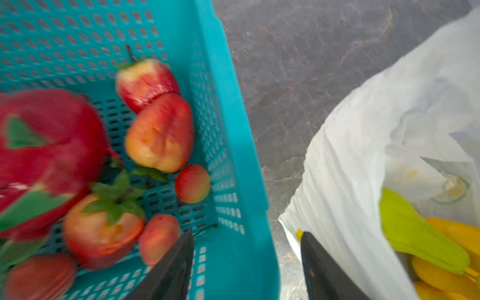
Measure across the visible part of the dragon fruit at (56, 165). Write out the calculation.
Physical span ≈ 10.4 cm
Edges: (56, 89), (56, 221)
Span in the image = 221 - 89 = 132 px
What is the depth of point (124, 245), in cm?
15.1
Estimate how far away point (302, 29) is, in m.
0.278
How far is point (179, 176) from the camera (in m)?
0.178
